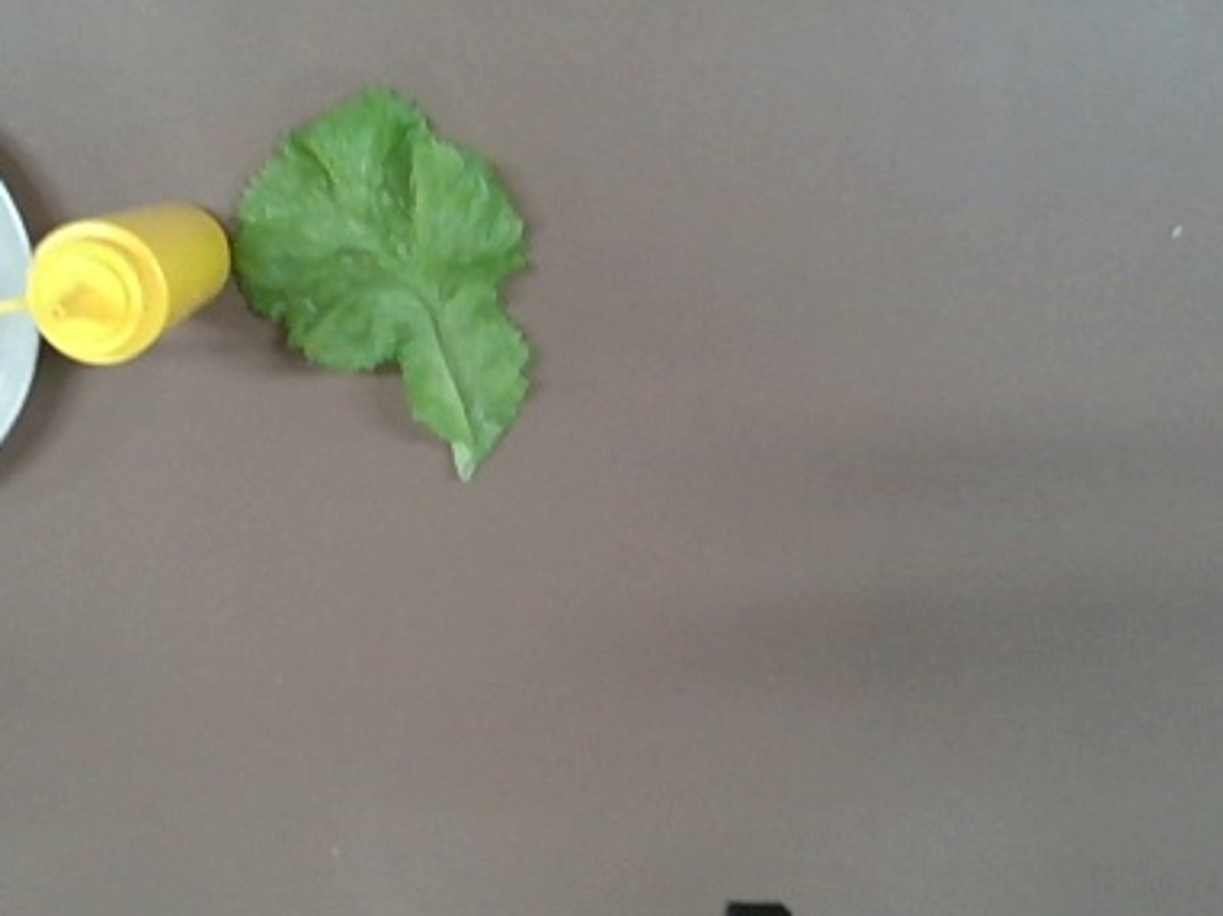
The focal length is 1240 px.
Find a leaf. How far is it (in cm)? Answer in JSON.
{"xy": [376, 248], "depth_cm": 53.3}
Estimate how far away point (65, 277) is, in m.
0.399
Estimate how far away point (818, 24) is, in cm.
52.1
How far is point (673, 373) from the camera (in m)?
0.560
